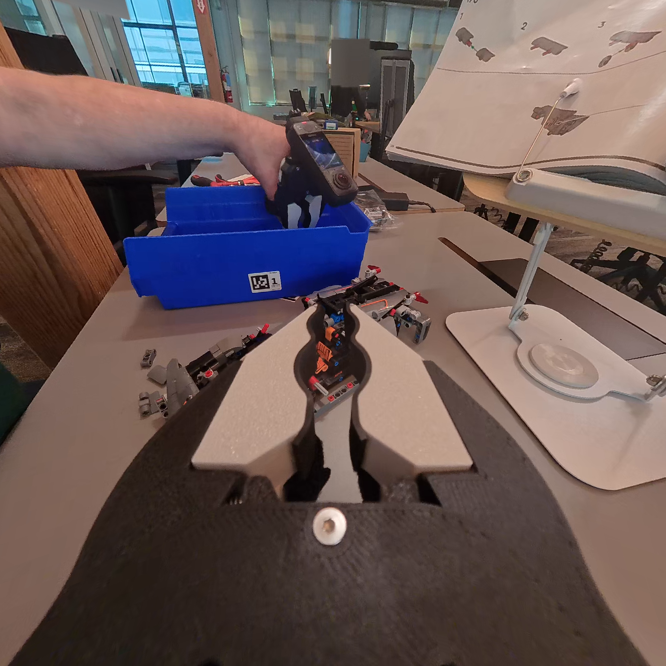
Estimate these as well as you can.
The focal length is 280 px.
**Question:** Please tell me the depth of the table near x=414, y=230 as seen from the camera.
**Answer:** 61.2 cm.

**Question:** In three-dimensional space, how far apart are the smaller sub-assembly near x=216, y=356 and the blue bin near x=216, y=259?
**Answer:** 14.3 cm.

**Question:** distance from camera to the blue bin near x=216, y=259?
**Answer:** 33.3 cm.

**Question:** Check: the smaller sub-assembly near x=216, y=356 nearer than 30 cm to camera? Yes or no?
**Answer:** Yes.

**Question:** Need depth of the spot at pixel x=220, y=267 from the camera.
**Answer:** 34.3 cm.

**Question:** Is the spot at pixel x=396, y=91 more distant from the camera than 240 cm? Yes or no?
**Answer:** No.

